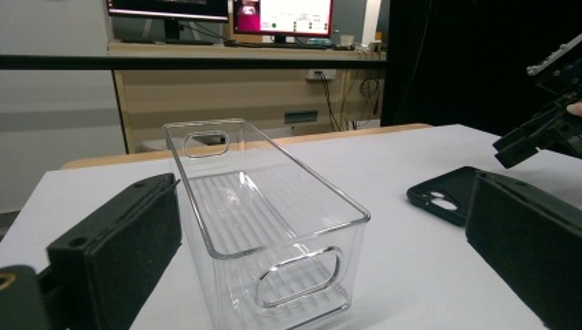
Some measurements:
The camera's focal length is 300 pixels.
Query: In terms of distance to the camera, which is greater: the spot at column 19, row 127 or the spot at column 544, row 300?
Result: the spot at column 19, row 127
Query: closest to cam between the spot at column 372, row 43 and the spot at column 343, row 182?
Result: the spot at column 343, row 182
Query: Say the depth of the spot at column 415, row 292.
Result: roughly 228mm
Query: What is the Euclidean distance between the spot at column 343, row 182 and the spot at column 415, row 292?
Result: roughly 189mm
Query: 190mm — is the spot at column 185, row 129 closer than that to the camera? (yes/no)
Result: no
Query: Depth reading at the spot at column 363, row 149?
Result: roughly 527mm
